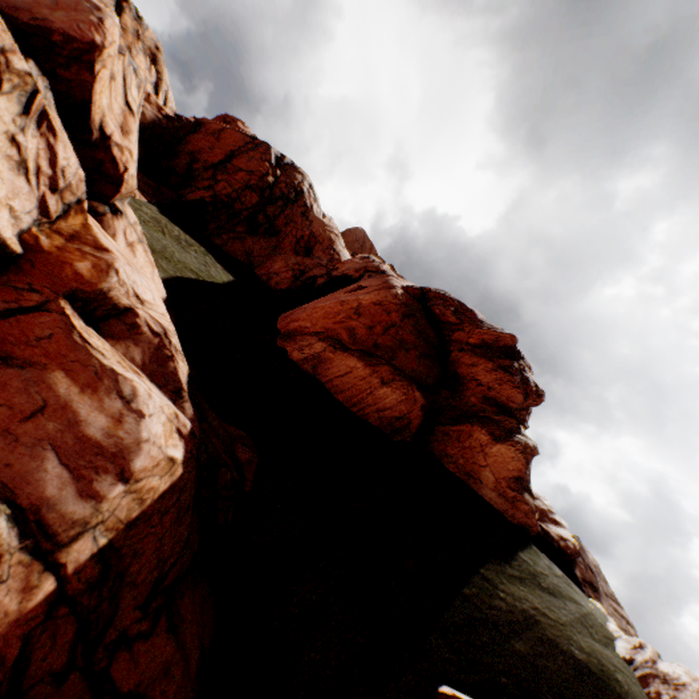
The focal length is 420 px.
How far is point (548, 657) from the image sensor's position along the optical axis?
435 inches

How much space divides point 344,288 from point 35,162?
693 inches

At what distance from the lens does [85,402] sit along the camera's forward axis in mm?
7350

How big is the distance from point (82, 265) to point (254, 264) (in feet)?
74.3

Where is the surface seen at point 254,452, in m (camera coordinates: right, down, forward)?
(-2.98, 3.21, 13.12)

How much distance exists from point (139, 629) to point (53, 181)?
373 inches

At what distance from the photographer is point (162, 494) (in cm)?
798

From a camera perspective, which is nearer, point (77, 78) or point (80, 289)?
point (80, 289)

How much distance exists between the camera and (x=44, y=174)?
8890mm

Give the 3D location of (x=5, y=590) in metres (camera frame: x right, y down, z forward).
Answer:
(-4.64, 3.26, 5.50)

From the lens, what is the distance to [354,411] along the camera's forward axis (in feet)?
60.7

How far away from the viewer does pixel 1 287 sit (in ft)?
25.3

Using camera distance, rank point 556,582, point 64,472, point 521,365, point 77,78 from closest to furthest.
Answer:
point 64,472, point 77,78, point 556,582, point 521,365

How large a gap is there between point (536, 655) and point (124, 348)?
12415 mm

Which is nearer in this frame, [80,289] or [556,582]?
[80,289]

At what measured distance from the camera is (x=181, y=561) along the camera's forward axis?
8.67m

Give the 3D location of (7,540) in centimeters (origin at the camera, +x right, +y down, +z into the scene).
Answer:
(-475, 265, 564)

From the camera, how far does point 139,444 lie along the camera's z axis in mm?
7522

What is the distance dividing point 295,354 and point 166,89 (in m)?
57.1

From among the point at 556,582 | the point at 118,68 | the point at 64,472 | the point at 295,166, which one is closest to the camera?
the point at 64,472

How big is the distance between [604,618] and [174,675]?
13.0 meters

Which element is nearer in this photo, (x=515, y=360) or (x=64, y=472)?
(x=64, y=472)

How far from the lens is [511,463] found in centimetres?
1740
